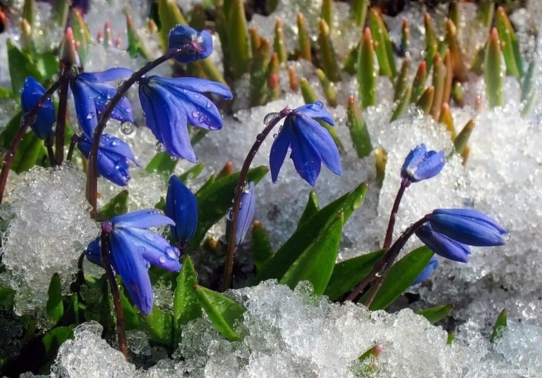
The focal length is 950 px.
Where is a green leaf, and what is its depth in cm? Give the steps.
Pixel: (310, 233)
Endpoints: (255, 282), (366, 184)
Size in pixels = √((366 − 255)² + (282 − 184)²) = 148 px
Real size ≈ 3.5 cm
Distance from the camera = focal length × real size ÷ size in pixels = 950 × 3.5 ÷ 148 = 22.5 cm
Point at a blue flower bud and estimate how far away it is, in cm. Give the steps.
Pixel: (468, 227)
Endpoints: (426, 216), (508, 238)
Size in pixels = √((508 − 426)² + (238 − 216)²) = 85 px
Real size ≈ 1.8 cm
Distance from the camera = focal length × real size ÷ size in pixels = 950 × 1.8 ÷ 85 = 20.1 cm
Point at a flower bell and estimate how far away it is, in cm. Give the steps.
Pixel: (306, 143)
Endpoints: (301, 176), (315, 102)
Size in pixels = √((315 − 301)² + (176 − 102)²) = 75 px
Real size ≈ 1.6 cm
Distance from the camera = focal length × real size ÷ size in pixels = 950 × 1.6 ÷ 75 = 20.3 cm
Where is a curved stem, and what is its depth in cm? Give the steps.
Pixel: (238, 197)
Endpoints: (222, 288), (283, 109)
Size in pixels = √((283 − 222)² + (288 − 109)²) = 189 px
Real size ≈ 4.1 cm
Distance from the camera = focal length × real size ÷ size in pixels = 950 × 4.1 ÷ 189 = 20.6 cm
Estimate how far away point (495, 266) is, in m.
0.252
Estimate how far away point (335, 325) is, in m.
0.205
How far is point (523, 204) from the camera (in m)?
0.261
